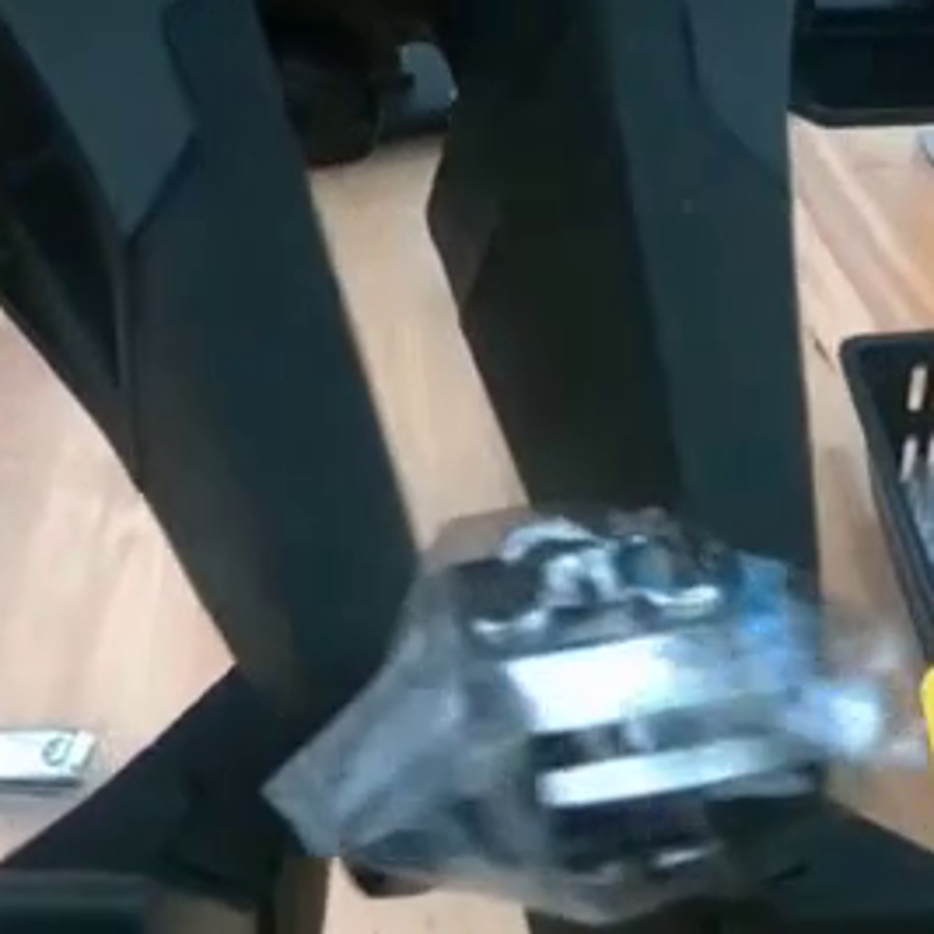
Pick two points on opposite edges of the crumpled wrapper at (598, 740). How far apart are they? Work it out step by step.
Real size ~ 2.2 cm
Endpoints: (566, 919), (639, 516)
Apparent size = sqrt((639 - 566)**2 + (919 - 516)**2) = 410 px
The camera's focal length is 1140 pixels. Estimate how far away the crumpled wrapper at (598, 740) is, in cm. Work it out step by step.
Distance from the camera = focal length * real size / apparent size = 1140 * 2.2 / 410 = 6.1 cm
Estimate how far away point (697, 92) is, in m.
0.07
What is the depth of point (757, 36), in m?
0.07
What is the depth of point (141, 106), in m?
0.06
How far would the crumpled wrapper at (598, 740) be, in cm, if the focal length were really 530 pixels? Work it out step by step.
Distance from the camera = focal length * real size / apparent size = 530 * 2.2 / 410 = 2.8 cm
